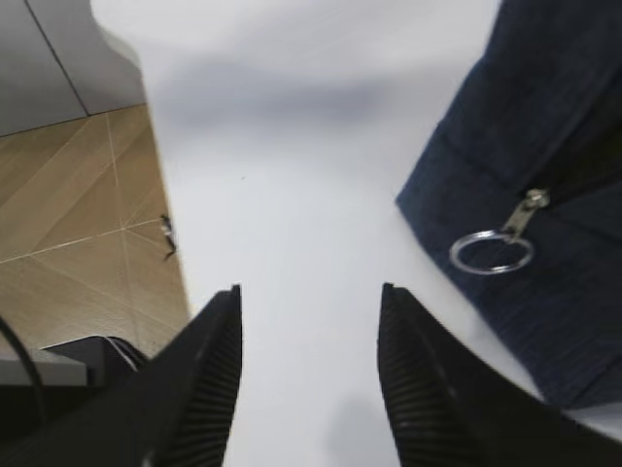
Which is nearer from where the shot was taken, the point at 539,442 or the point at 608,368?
the point at 539,442

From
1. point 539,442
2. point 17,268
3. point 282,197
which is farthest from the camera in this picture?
point 17,268

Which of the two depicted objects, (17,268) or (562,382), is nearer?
(562,382)

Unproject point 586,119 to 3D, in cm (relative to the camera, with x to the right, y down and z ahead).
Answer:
(7.5, -2.7, 13.2)

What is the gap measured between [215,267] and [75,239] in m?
0.987

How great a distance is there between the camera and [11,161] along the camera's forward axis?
122.4 cm

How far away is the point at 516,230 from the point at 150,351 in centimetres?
92.7

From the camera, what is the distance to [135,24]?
1.144ft

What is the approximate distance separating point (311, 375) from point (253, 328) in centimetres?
3.6

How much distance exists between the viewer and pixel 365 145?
29.0 centimetres

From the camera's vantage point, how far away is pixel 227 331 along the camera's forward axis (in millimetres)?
100

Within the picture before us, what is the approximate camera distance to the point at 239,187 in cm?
27.4

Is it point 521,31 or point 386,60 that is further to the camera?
point 386,60

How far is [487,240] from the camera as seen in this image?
0.184m

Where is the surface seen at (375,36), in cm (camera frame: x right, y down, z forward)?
(4.4, -12.6, 33.8)

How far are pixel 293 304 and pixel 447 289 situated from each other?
0.079m

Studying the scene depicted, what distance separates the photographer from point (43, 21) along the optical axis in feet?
3.485

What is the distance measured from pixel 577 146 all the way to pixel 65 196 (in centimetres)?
123.0

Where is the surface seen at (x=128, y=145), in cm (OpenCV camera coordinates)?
(-48.2, -18.3, 125.2)

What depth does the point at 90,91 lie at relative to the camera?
1.250 meters

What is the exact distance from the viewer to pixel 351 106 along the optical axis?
0.305 metres

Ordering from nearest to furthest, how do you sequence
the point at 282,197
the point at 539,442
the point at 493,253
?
the point at 539,442 < the point at 493,253 < the point at 282,197

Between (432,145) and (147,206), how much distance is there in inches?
41.11
